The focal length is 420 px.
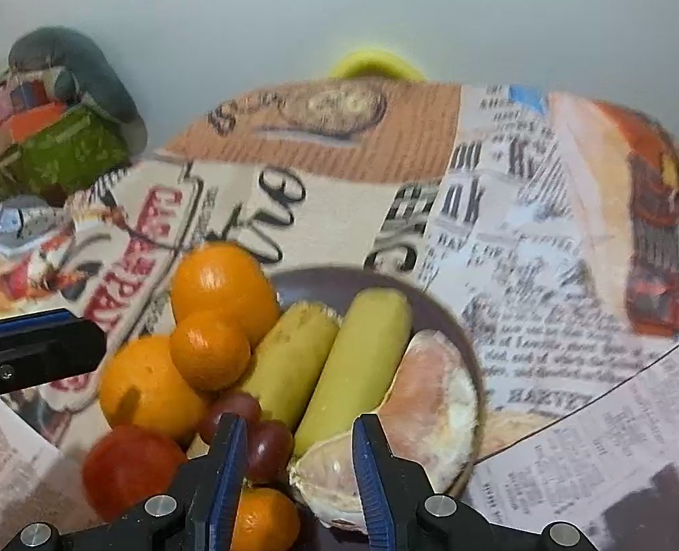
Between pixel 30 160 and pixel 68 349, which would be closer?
pixel 68 349

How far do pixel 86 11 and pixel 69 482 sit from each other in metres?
1.650

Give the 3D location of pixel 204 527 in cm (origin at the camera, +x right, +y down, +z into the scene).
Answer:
(-2.5, 4.7, 6.5)

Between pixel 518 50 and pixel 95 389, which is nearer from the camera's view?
pixel 95 389

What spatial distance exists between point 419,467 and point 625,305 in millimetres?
230

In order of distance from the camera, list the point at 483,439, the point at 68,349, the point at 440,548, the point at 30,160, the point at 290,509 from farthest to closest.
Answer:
1. the point at 30,160
2. the point at 483,439
3. the point at 290,509
4. the point at 68,349
5. the point at 440,548

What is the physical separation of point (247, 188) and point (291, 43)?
0.968 m

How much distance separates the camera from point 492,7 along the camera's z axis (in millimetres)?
931

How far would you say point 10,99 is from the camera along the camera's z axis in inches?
41.88

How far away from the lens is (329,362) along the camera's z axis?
0.200 metres

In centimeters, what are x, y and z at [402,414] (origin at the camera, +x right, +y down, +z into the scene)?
(2.7, 5.7, 16.7)

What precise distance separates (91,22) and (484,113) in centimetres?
149.3

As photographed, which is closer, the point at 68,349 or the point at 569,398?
the point at 68,349

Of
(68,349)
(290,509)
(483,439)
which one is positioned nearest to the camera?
(68,349)

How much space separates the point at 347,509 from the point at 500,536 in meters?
0.076

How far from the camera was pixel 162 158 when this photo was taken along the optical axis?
0.440 metres

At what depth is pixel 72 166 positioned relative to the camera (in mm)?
1225

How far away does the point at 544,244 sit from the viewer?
293mm

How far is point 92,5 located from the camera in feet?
3.605

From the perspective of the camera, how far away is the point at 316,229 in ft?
1.173

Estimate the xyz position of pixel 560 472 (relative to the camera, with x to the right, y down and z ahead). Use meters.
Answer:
(0.110, 0.090, 0.165)

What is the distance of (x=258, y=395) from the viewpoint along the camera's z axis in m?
0.182

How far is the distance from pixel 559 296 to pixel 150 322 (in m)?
0.287
